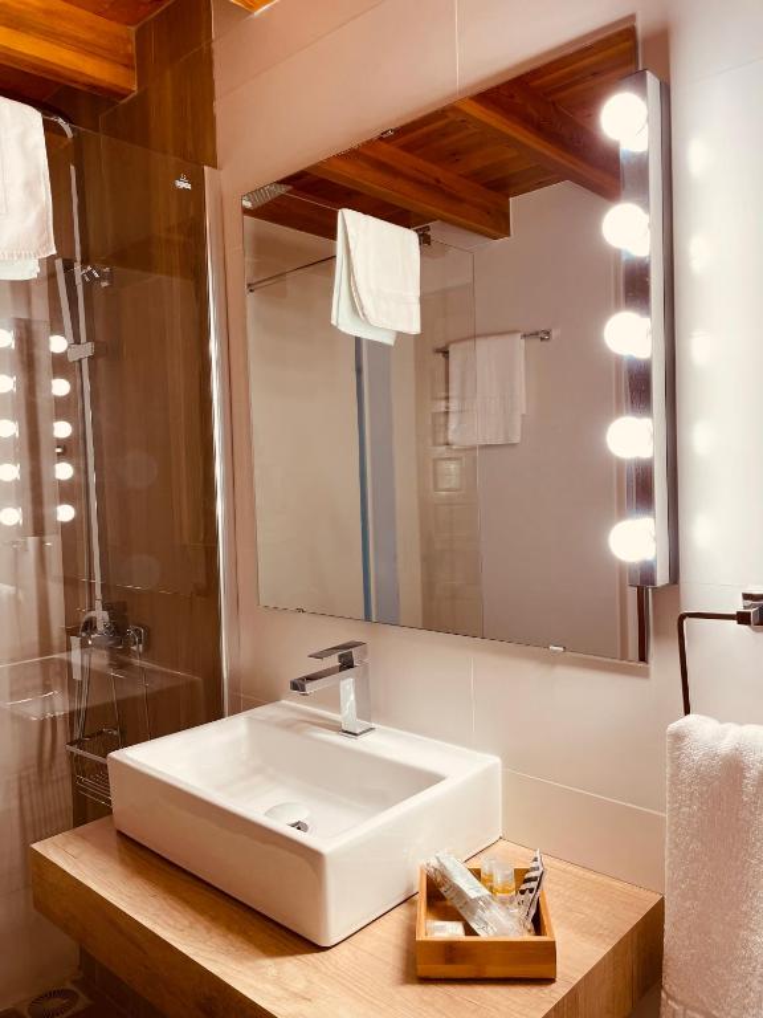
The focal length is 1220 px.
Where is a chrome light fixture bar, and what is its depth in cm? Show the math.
Pixel: (645, 329)
Endpoints: (641, 70), (649, 583)
Span in pixels = sqrt((649 - 641)**2 + (583 - 70)**2) = 513 px
True span ~ 61.6 cm
Distance from the camera = focal length * true span / span in pixels = 1220 * 61.6 / 513 = 146.5 cm
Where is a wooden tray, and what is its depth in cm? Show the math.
Pixel: (481, 948)
Endpoints: (416, 932), (555, 957)
Span in pixels = sqrt((555 - 416)**2 + (957 - 932)**2) = 141 px
True span ~ 15.8 cm
Distance from the camera = focal length * true span / span in pixels = 1220 * 15.8 / 141 = 136.7 cm
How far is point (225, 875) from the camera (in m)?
1.534
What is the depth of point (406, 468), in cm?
178.3
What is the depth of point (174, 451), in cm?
210.2
